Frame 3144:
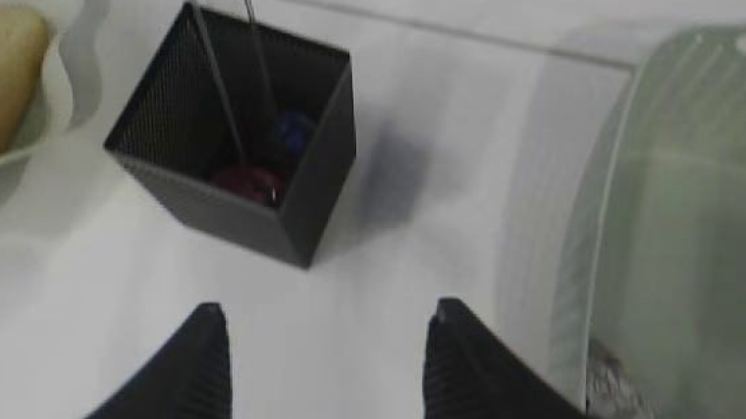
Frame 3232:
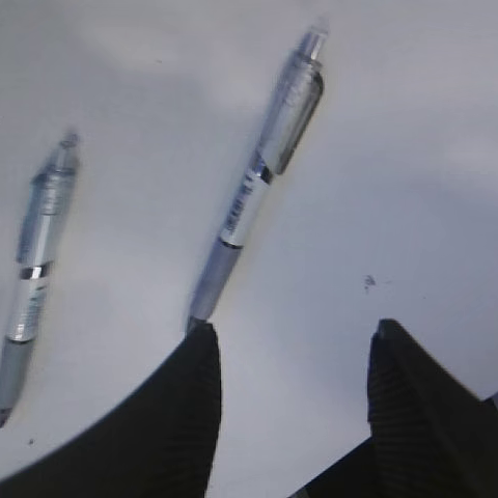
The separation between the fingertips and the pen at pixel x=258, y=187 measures 0.10 metres.
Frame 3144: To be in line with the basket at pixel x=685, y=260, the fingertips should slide 0.18 metres to the right.
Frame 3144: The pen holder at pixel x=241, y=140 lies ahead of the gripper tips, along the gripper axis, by 0.22 metres.
